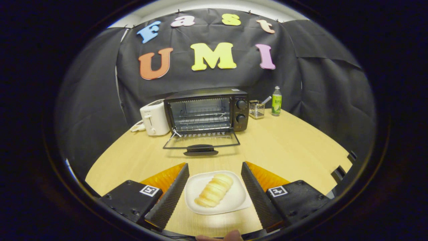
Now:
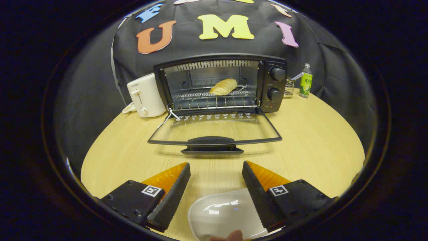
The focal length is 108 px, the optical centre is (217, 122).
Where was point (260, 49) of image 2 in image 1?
[242, 76]
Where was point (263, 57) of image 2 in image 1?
[231, 94]
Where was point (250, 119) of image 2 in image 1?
[225, 135]
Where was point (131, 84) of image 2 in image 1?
[144, 110]
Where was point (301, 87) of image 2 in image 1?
[272, 107]
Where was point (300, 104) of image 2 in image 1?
[270, 121]
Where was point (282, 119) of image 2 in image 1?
[251, 135]
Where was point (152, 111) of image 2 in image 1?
[160, 131]
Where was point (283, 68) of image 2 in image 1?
[245, 100]
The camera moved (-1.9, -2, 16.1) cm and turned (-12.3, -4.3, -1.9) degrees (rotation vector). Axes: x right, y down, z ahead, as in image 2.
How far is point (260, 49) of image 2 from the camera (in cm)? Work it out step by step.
In image 1: (242, 76)
Lens distortion: too large to triangulate
Estimated depth ≈ 47.8 cm
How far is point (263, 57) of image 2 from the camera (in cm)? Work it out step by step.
In image 1: (231, 94)
Lens distortion: too large to triangulate
Estimated depth ≈ 18.7 cm
